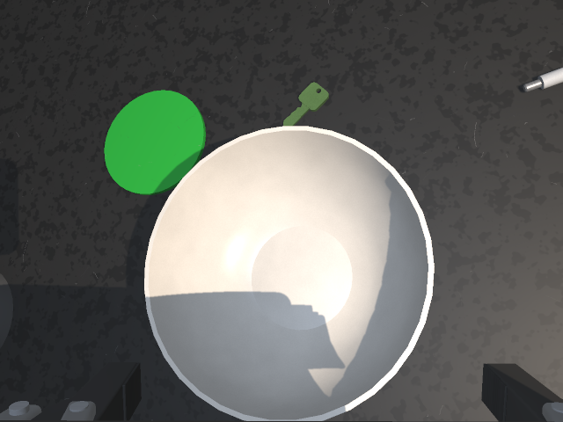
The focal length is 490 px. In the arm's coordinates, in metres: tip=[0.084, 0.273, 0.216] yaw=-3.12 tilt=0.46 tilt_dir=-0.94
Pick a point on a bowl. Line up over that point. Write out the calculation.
Bowl: at (288, 275)
Where the gripper would land: (364, 363)
Offset right in the picture ≈ -0.054 m
Offset up in the picture ≈ 0.057 m
Picture right, in the arm's axes = (cos(yaw), sin(yaw)) = (cos(-3.12), sin(-3.12)) = (-1.000, -0.022)
Picture up, in the arm's axes = (-sin(yaw), cos(yaw)) = (0.022, -1.000)
Move = offset right * picture right + offset up * picture up = -0.054 * (-1.000, -0.022) + 0.057 * (0.022, -1.000) = (0.055, -0.056) m
Goal = tip + move = (0.084, 0.273) + (0.055, -0.056) = (0.139, 0.217) m
Length of the move = sqrt(0.055^2 + (-0.056)^2) = 0.078 m
Lined up already (within 0.02 m)? 0.078 >= 0.02, so no
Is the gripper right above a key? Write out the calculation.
Key: at (308, 103)
Where the gripper would land: (364, 363)
Offset right in the picture ≈ -0.038 m
Offset up in the picture ≈ 0.189 m
Picture right, in the arm's axes = (cos(yaw), sin(yaw)) = (cos(-3.12), sin(-3.12)) = (-1.000, -0.022)
Picture up, in the arm's axes = (-sin(yaw), cos(yaw)) = (0.022, -1.000)
Move = offset right * picture right + offset up * picture up = -0.038 * (-1.000, -0.022) + 0.189 * (0.022, -1.000) = (0.042, -0.188) m
Goal = tip + move = (0.084, 0.273) + (0.042, -0.188) = (0.126, 0.085) m
Length of the move = sqrt(0.042^2 + (-0.188)^2) = 0.193 m
Lined up (within 0.02 m)? 0.193 >= 0.02, so no
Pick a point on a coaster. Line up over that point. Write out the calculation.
Coaster: at (155, 142)
Where the gripper would land: (364, 363)
Offset right in the picture ≈ -0.167 m
Offset up in the picture ≈ 0.170 m
Picture right, in the arm's axes = (cos(yaw), sin(yaw)) = (cos(-3.12), sin(-3.12)) = (-1.000, -0.022)
Picture up, in the arm's axes = (-sin(yaw), cos(yaw)) = (0.022, -1.000)
Move = offset right * picture right + offset up * picture up = -0.167 * (-1.000, -0.022) + 0.170 * (0.022, -1.000) = (0.171, -0.166) m
Goal = tip + move = (0.084, 0.273) + (0.171, -0.166) = (0.255, 0.107) m
Length of the move = sqrt(0.171^2 + (-0.166)^2) = 0.238 m
Lined up already (within 0.02 m)? 0.238 >= 0.02, so no
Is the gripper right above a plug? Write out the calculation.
Plug: at (545, 80)
Where the gripper would land: (364, 363)
Offset right in the picture ≈ 0.124 m
Offset up in the picture ≈ 0.180 m
Picture right, in the arm's axes = (cos(yaw), sin(yaw)) = (cos(-3.12), sin(-3.12)) = (-1.000, -0.022)
Picture up, in the arm's axes = (-sin(yaw), cos(yaw)) = (0.022, -1.000)
Move = offset right * picture right + offset up * picture up = 0.124 * (-1.000, -0.022) + 0.180 * (0.022, -1.000) = (-0.120, -0.183) m
Goal = tip + move = (0.084, 0.273) + (-0.120, -0.183) = (-0.036, 0.090) m
Length of the move = sqrt((-0.120)^2 + (-0.183)^2) = 0.219 m
Lined up (within 0.02 m)? 0.219 >= 0.02, so no
